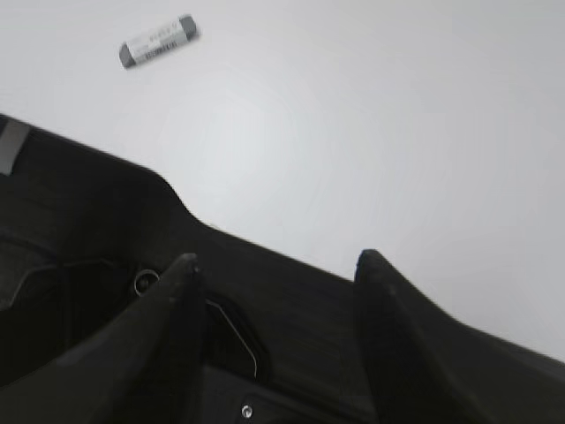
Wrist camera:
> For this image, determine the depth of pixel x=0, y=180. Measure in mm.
1144 millimetres.
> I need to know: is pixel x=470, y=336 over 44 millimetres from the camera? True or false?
True.
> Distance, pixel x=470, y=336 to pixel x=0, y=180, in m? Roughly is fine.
1.32 metres.
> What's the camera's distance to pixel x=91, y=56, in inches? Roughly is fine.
13 inches.
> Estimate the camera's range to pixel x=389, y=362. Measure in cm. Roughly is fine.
9 centimetres.
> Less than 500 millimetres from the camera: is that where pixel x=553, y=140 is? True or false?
True.
